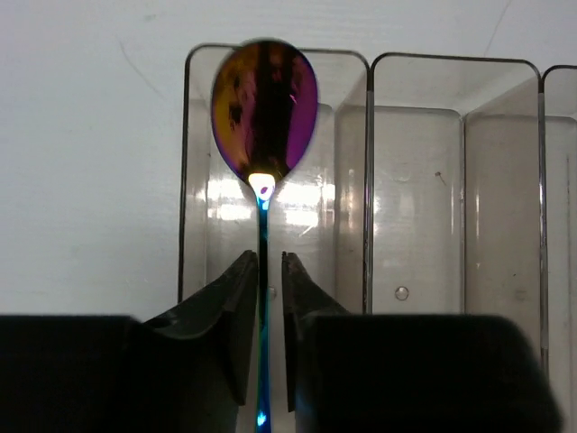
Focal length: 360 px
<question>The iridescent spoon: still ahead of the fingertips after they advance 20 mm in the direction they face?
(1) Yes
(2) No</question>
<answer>1</answer>
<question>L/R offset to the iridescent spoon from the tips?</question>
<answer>2 mm to the left</answer>
